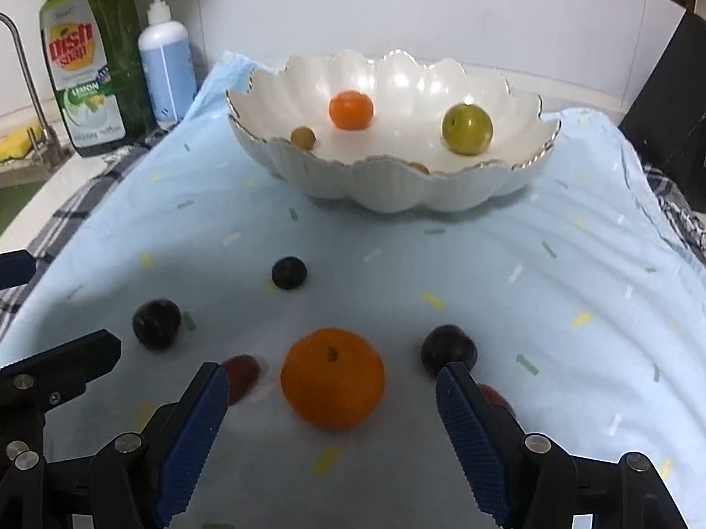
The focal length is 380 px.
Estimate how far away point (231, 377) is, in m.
0.17
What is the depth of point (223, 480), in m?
0.14
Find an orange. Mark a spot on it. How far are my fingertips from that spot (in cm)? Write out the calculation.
Where the fingertips would meet: pixel (335, 368), depth ≈ 12.9 cm
Orange: pixel (332, 377), depth ≈ 15.0 cm
Forward = object depth − fingertip depth = 15.0 − 12.9 = 2.1 cm
Right of the fingertips ≈ -0.1 cm
Down from the fingertips ≈ 1.0 cm
Straight-line distance = √(forward² + right² + down²) = √(2.1² + (-0.1)² + 1.0²) = 2.3 cm
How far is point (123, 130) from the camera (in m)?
0.37
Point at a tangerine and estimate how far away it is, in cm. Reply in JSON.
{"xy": [350, 110], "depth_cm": 35.1}
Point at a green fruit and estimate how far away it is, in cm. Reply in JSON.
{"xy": [467, 129], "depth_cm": 30.5}
